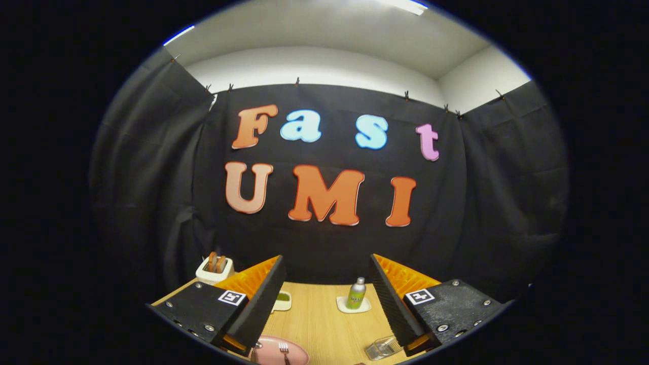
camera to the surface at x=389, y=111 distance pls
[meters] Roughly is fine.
Looks like 0.86 m.
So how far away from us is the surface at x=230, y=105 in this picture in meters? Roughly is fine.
It's about 0.85 m away.
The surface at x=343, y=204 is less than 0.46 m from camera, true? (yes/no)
no
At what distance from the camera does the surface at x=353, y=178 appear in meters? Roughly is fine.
Roughly 0.82 m.
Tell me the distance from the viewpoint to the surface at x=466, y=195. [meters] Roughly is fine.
Its depth is about 0.84 m.
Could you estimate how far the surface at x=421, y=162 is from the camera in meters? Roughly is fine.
About 0.84 m.
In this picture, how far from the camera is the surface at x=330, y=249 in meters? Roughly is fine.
I'd estimate 0.80 m.
